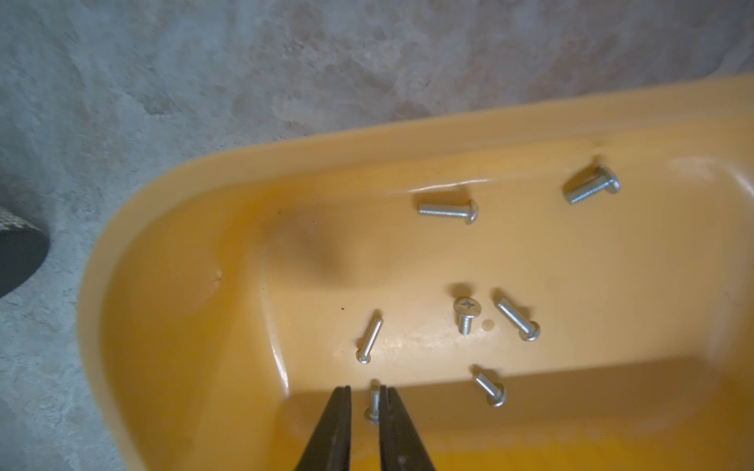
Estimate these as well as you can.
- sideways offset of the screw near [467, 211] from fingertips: 3.9 centimetres right
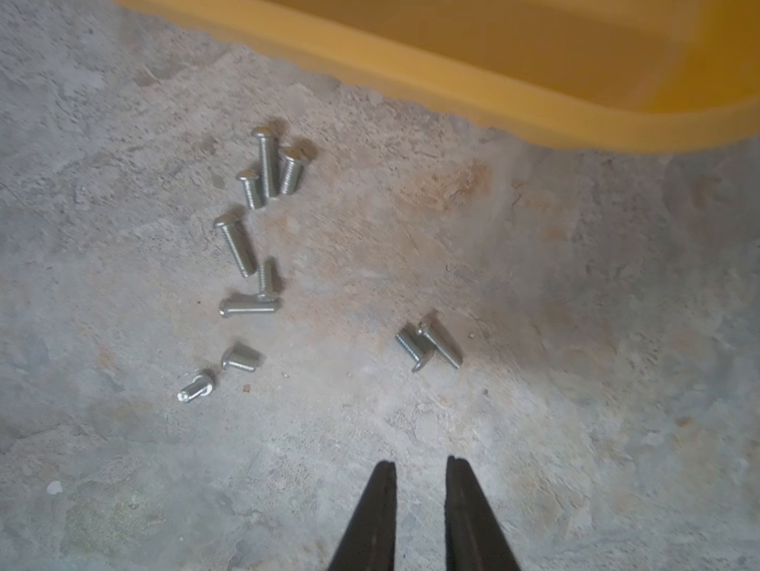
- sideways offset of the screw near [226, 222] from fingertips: 7.7 centimetres left
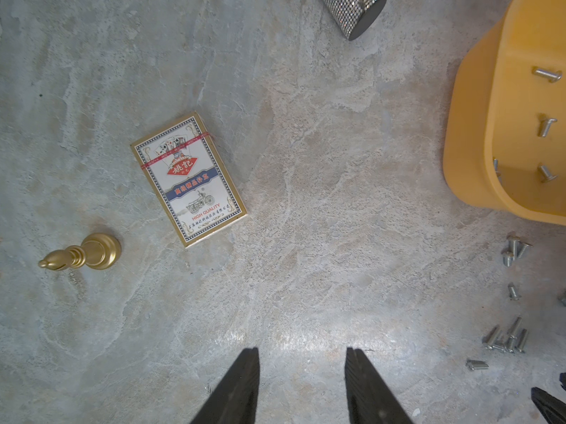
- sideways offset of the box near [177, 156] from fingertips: 10.1 centimetres left
